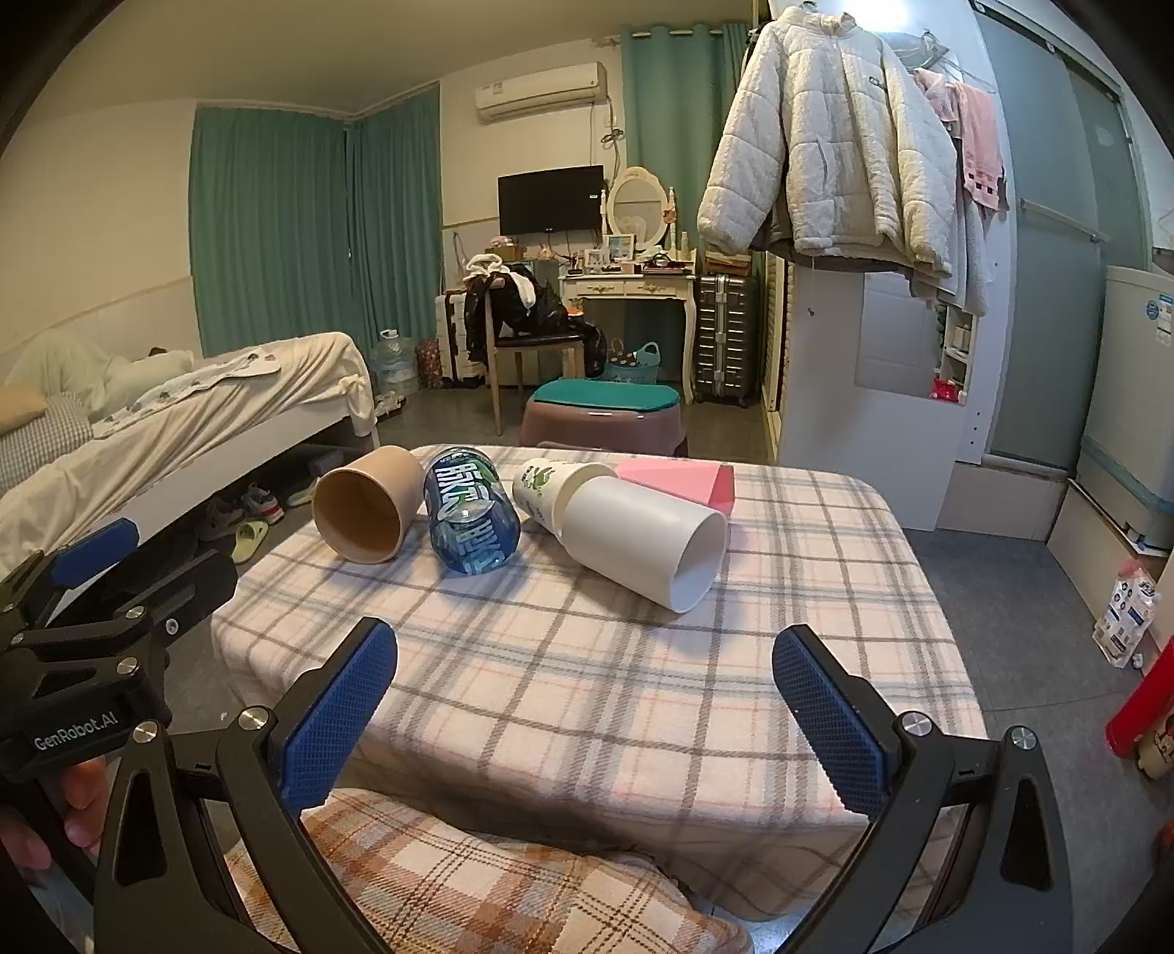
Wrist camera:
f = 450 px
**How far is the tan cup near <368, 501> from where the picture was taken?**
0.414 meters

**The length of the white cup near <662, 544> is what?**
0.117 meters

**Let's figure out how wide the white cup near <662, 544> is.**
0.066 meters

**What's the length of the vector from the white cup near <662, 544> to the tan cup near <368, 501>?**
0.301 meters

